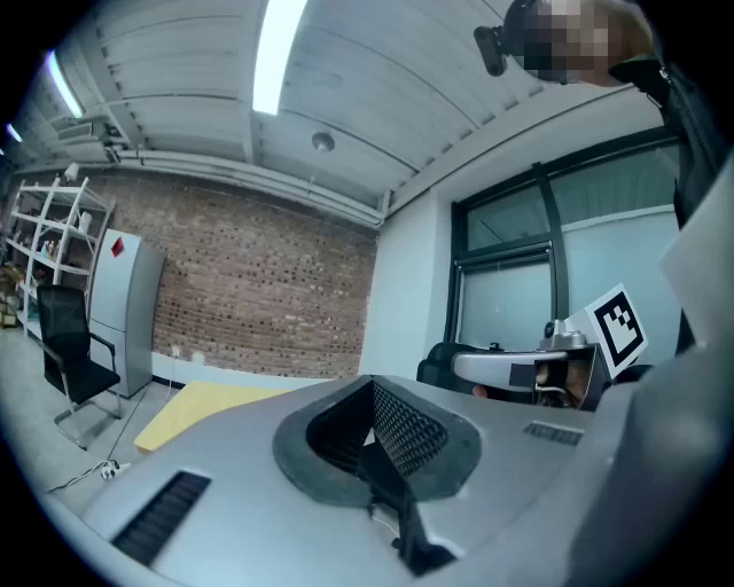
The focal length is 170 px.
Q1. farther from camera: the spot at pixel x=314, y=320 than the spot at pixel x=509, y=190? Return a boolean.
A1. true

Q2. closest to cam between the spot at pixel x=390, y=240 and the spot at pixel x=435, y=298?
A2. spot at pixel x=435, y=298

Q3. How much extra depth does the spot at pixel x=374, y=255 have over the spot at pixel x=248, y=181? [feet] Just the number.
A3. 3.1

Q4. What's the range from the camera to the spot at pixel x=366, y=313? [feet] Just the number.
A4. 7.8

Q5. What distance separates the spot at pixel x=248, y=181 from the spot at pixel x=435, y=298? [feet] Just the number.
A5. 7.7

